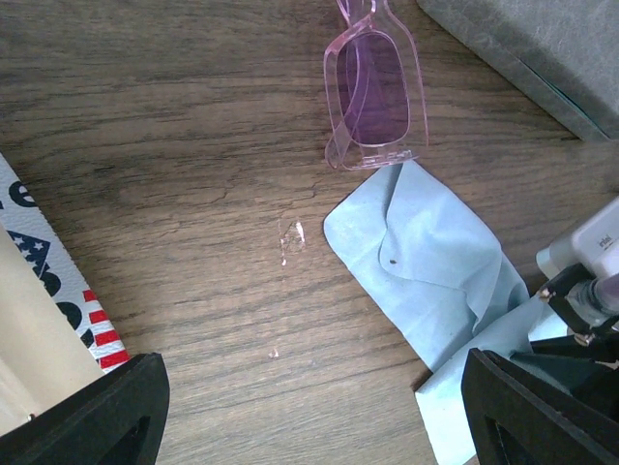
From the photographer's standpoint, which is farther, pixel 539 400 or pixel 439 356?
pixel 439 356

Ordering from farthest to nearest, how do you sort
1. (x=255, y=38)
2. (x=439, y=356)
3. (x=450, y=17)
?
(x=439, y=356) → (x=450, y=17) → (x=255, y=38)

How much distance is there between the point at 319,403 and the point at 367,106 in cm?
15.8

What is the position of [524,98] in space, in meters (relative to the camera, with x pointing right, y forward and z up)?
(0.133, 0.237, 0.087)

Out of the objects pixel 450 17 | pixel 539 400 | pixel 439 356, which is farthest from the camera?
pixel 439 356

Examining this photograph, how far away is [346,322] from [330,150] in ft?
0.30

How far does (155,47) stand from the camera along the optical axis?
168mm

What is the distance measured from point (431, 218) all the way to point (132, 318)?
0.16m

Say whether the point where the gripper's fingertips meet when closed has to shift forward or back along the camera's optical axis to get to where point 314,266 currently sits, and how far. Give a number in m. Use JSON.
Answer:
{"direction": "forward", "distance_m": 0.104}

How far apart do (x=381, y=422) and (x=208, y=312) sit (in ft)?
0.39

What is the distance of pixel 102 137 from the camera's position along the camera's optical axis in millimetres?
164

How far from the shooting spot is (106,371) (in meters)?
0.13

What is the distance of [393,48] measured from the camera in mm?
175

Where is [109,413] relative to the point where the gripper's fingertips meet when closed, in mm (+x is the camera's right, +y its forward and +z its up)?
(-38, -26, 2)

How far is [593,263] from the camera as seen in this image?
0.13 meters

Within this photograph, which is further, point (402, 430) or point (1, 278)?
point (402, 430)

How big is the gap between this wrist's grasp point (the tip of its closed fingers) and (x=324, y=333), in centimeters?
10.9

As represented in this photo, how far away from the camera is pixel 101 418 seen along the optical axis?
2.64 inches

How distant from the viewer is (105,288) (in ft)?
0.55

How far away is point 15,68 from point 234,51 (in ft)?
0.29

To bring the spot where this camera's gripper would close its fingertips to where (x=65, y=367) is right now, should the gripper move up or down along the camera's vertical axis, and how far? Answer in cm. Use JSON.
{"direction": "down", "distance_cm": 2.1}

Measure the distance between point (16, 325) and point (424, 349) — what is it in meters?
0.20

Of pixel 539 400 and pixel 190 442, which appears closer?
pixel 539 400

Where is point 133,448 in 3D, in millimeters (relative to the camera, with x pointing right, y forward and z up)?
(-39, 81, -46)

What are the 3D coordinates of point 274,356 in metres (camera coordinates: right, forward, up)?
(-0.020, 0.195, -0.062)

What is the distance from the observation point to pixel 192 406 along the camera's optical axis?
18.3 cm

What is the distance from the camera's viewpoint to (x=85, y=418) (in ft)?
0.21
